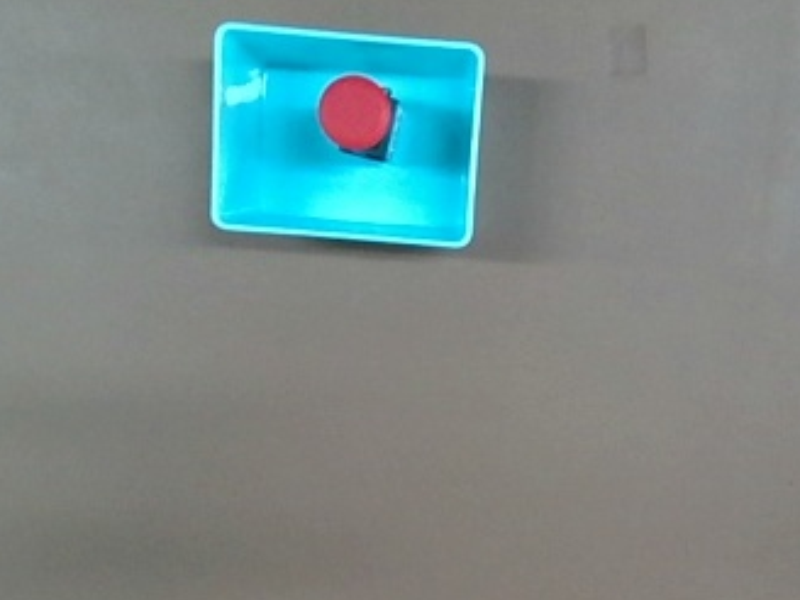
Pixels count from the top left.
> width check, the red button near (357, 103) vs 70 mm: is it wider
No.
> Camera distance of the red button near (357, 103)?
49.8 cm.
